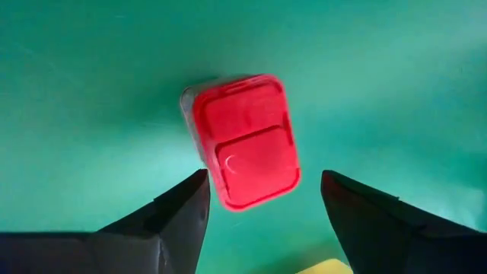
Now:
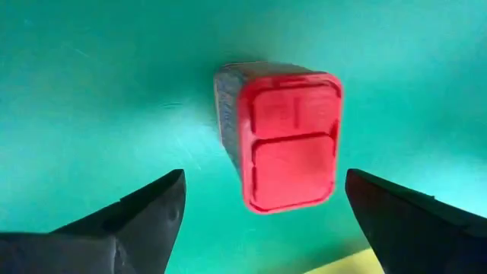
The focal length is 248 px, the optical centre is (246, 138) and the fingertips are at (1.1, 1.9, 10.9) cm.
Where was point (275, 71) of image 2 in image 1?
[220, 83]
